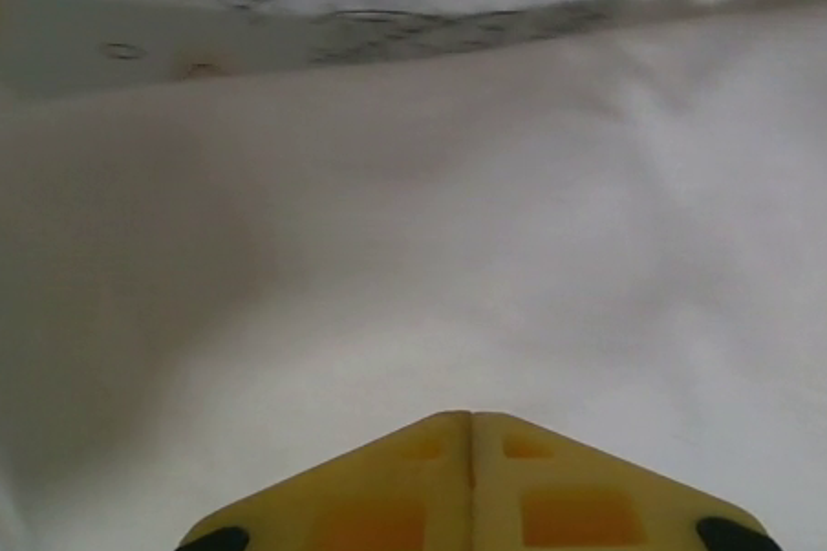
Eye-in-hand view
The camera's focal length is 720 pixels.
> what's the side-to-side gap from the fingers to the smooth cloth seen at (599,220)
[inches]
1.2 in right
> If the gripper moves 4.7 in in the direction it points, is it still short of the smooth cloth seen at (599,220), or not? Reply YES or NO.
NO
